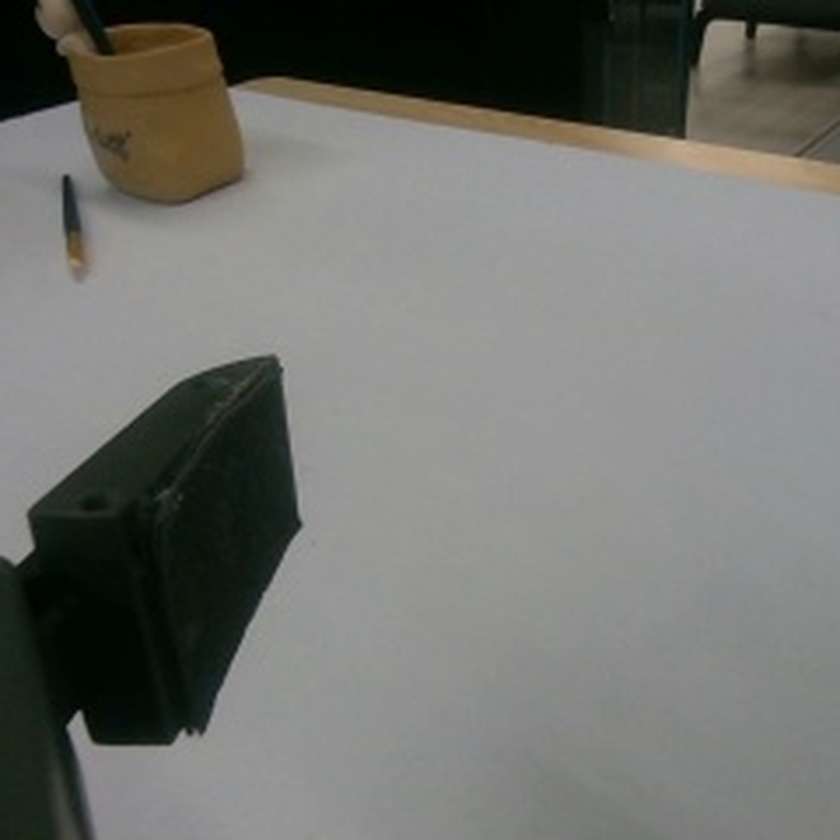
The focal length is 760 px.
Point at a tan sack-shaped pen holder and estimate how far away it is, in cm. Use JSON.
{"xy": [159, 110], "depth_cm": 38.9}
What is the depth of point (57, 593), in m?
0.07
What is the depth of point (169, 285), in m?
0.34
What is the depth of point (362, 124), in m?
0.52
